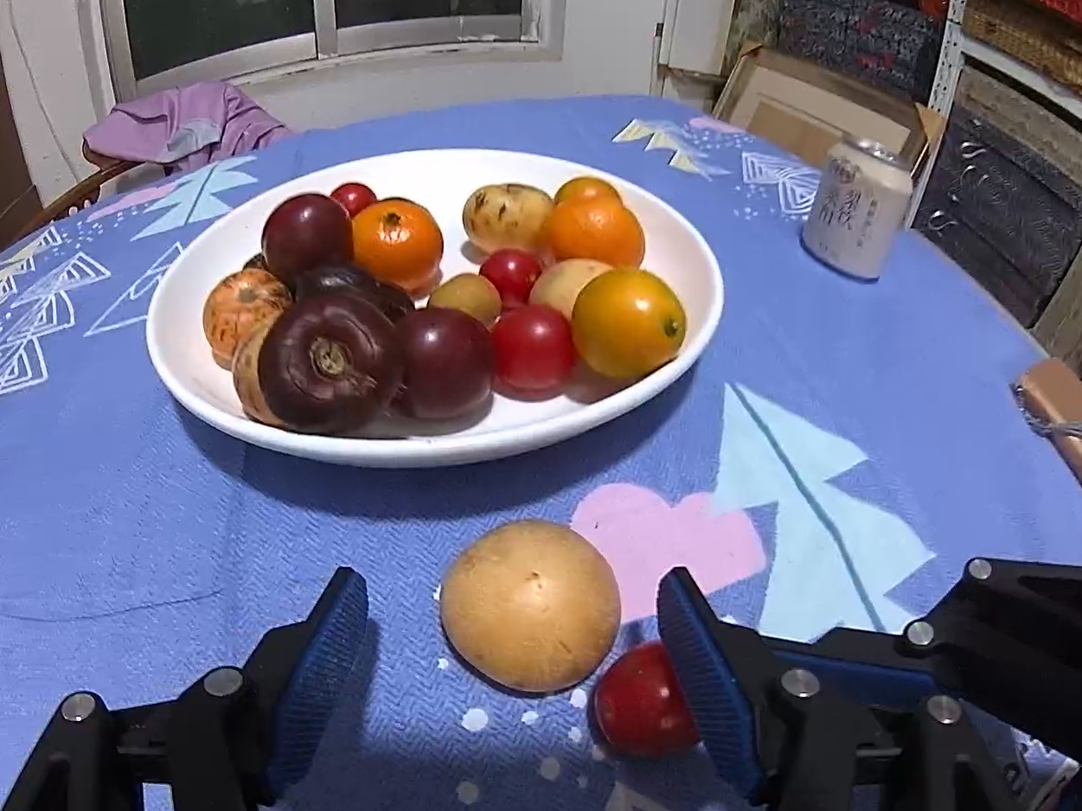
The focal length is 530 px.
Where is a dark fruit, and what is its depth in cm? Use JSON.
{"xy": [449, 352], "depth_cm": 15.9}
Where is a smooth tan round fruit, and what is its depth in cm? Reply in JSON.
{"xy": [530, 598], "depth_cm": 11.8}
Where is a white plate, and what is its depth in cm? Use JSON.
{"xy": [439, 176], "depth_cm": 30.0}
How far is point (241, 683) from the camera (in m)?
0.073
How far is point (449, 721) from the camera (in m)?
0.126
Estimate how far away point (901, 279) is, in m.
0.304
